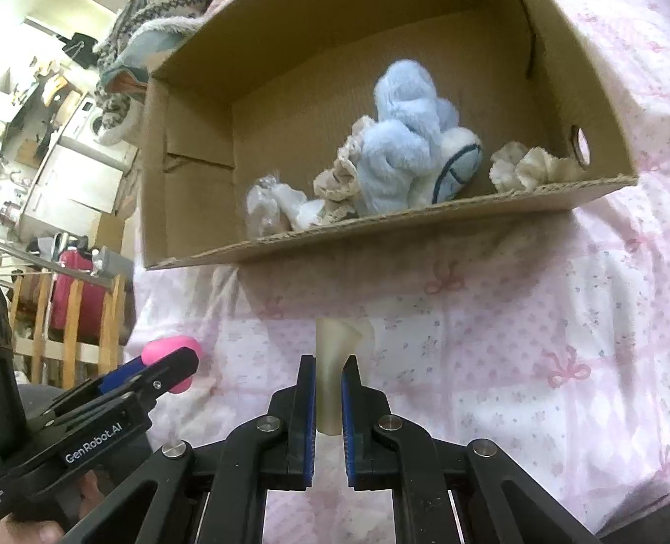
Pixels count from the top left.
[request] Is the cardboard box seen at (323, 95) at a shallower depth than the plush toys seen at (406, 144)?
[reply] No.
[request] Tell me which of pixel (226, 84) and pixel (416, 446) sits nearer to the lens.
[reply] Pixel (416, 446).
[request] how far away is pixel (586, 234) from the camera in this shot
Measure in centimetres.
[reply] 12.9cm.
[request] Depth of pixel (351, 178) from the viewer in centimetres?
[reply] 14.0cm.
[request] Need depth of pixel (211, 415) from the camera. Measure in centimetres.
[reply] 22.5cm.
[request] How far into the scene is pixel (153, 294), counting from the camera in centimetres?
[reply] 32.8cm.
[request] Find the distance between pixel (504, 223) and the camera. Measure in centimetres.
[reply] 15.9cm.
